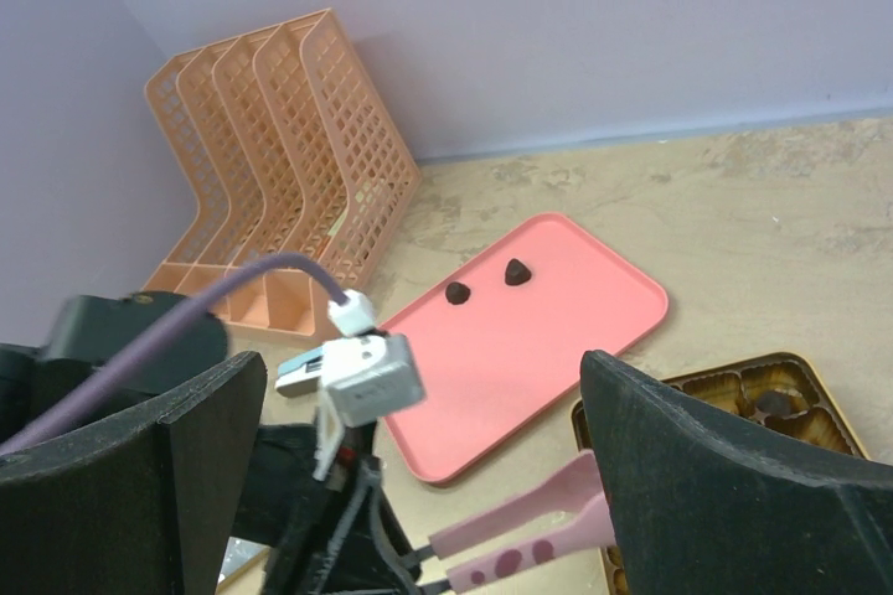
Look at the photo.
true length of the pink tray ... 31.0 centimetres
